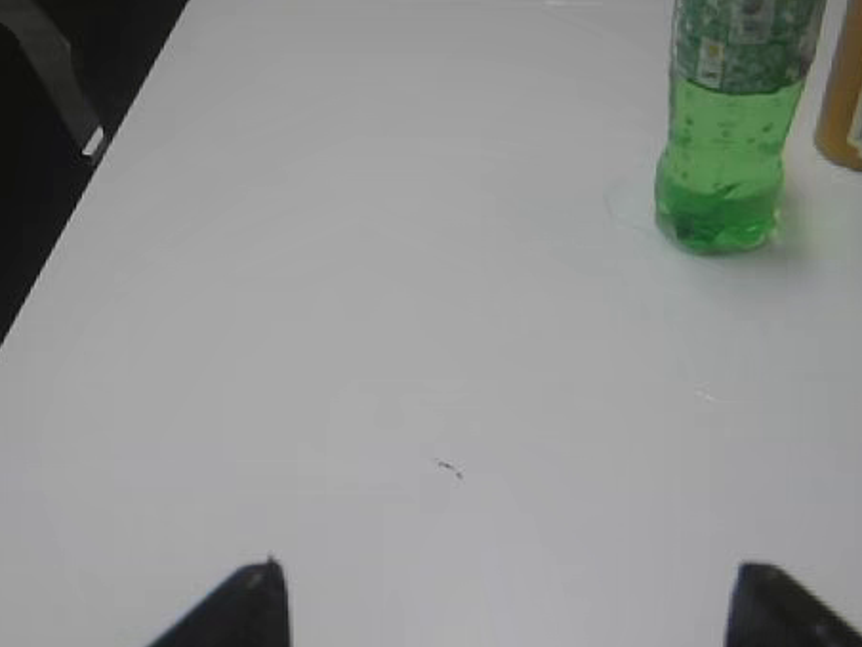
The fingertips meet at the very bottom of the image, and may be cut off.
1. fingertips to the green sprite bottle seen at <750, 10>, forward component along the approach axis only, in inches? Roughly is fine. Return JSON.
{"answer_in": 11}
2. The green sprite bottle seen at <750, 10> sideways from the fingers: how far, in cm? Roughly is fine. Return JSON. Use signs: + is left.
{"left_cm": -10}
